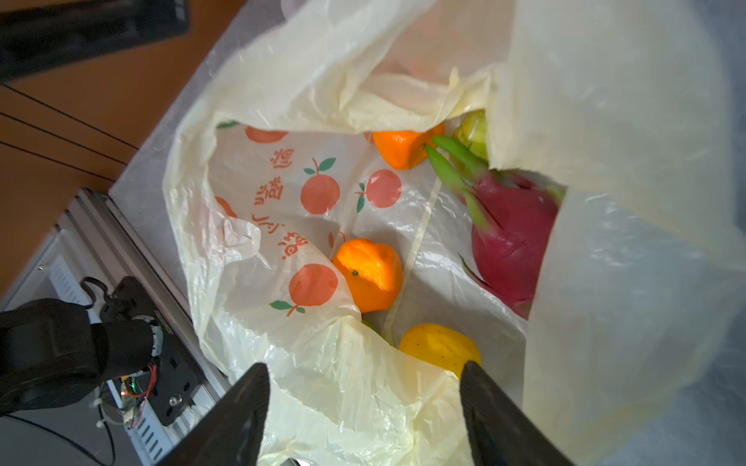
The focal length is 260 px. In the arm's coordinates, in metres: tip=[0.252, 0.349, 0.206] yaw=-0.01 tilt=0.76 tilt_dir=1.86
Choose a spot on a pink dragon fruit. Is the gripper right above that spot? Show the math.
Pink dragon fruit: at (511, 207)
Where the gripper would land: (409, 333)
Gap right in the picture ≈ 0.083 m
Gap up in the picture ≈ 0.090 m
Picture right, in the arm's axes = (cos(yaw), sin(yaw)) = (cos(-0.01), sin(-0.01)) = (1.000, -0.010)
Picture up, in the arm's axes = (-sin(yaw), cos(yaw)) = (0.010, 1.000)
Move = gap right · picture right + gap up · picture up = 0.083 · (1.000, -0.010) + 0.090 · (0.010, 1.000) = (0.084, 0.089) m
Goal = tip + move = (0.252, 0.349) + (0.084, 0.089) = (0.336, 0.438) m
Length of the move = √(0.084² + 0.089²) = 0.122 m
Lined up (within 0.02 m)? 0.122 ≥ 0.02, so no
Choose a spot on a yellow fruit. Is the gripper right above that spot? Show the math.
Yellow fruit: at (433, 343)
Where the gripper would land: (409, 333)
Gap right in the picture ≈ 0.019 m
Gap up in the picture ≈ -0.005 m
Picture right, in the arm's axes = (cos(yaw), sin(yaw)) = (cos(-0.01), sin(-0.01)) = (1.000, -0.010)
Picture up, in the arm's axes = (-sin(yaw), cos(yaw)) = (0.010, 1.000)
Move = gap right · picture right + gap up · picture up = 0.019 · (1.000, -0.010) + (-0.005) · (0.010, 1.000) = (0.019, -0.005) m
Goal = tip + move = (0.252, 0.349) + (0.019, -0.005) = (0.271, 0.344) m
Length of the move = √(0.019² + (-0.005)²) = 0.01965 m
Lined up (within 0.02 m)? 0.01965 < 0.02, so yes
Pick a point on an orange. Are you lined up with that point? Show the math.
Orange: at (369, 264)
Where the gripper would land: (409, 333)
Gap right in the picture ≈ -0.037 m
Gap up in the picture ≈ 0.057 m
Picture right, in the arm's axes = (cos(yaw), sin(yaw)) = (cos(-0.01), sin(-0.01)) = (1.000, -0.010)
Picture up, in the arm's axes = (-sin(yaw), cos(yaw)) = (0.010, 1.000)
Move = gap right · picture right + gap up · picture up = -0.037 · (1.000, -0.010) + 0.057 · (0.010, 1.000) = (-0.036, 0.057) m
Goal = tip + move = (0.252, 0.349) + (-0.036, 0.057) = (0.216, 0.406) m
Length of the move = √((-0.036)² + 0.057²) = 0.067 m
Lined up (within 0.02 m)? 0.067 ≥ 0.02, so no
